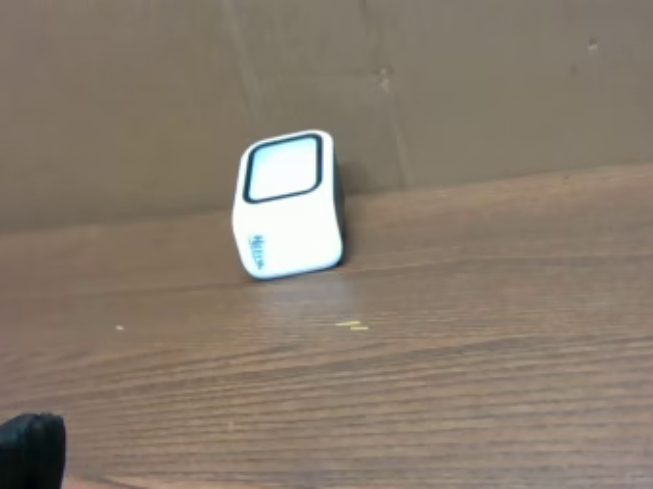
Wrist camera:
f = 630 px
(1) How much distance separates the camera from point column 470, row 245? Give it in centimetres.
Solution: 51.9 cm, roughly.
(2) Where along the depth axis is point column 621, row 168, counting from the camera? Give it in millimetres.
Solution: Estimated at 571 mm.
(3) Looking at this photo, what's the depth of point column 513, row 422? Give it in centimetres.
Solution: It's roughly 33.8 cm from the lens.
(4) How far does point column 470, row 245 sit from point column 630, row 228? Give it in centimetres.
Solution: Approximately 12.5 cm.
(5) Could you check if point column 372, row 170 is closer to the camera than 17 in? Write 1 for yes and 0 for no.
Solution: 0
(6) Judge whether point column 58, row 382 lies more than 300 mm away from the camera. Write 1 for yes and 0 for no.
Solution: 1
